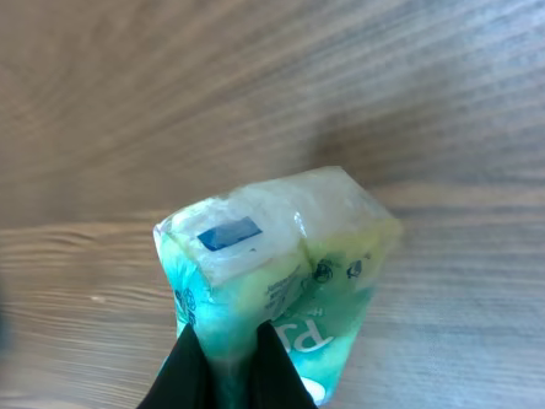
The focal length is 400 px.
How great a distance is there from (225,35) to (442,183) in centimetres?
12.9

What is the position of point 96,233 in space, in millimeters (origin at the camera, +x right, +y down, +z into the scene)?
(-125, 21, 272)

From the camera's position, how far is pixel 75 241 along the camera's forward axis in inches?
11.05

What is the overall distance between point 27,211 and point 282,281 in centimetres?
28.8

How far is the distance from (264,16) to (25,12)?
17.1cm

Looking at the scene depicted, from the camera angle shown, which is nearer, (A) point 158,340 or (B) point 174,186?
(B) point 174,186

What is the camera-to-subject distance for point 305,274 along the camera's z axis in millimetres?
85

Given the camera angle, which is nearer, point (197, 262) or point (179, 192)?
point (197, 262)

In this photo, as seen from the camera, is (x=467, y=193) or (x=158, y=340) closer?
(x=467, y=193)

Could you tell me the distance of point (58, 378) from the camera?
0.329 metres

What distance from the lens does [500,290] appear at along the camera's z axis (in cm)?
19.3

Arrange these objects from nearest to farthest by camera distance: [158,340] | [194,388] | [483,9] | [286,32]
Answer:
[194,388], [483,9], [286,32], [158,340]

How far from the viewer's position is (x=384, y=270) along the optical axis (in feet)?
0.683

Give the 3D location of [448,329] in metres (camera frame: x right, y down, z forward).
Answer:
(0.086, 0.062, 0.205)

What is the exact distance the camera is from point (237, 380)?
7.5 cm

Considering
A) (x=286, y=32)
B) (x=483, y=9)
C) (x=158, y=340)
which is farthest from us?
(x=158, y=340)

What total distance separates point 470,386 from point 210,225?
0.193 metres

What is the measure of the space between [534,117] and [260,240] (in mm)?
150

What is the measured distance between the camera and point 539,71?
168mm

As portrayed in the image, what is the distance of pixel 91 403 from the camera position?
12.60 inches

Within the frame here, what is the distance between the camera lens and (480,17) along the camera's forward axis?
0.170m

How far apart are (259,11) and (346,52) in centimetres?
4.8

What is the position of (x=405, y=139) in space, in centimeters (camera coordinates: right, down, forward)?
(6.0, -3.0, 19.0)
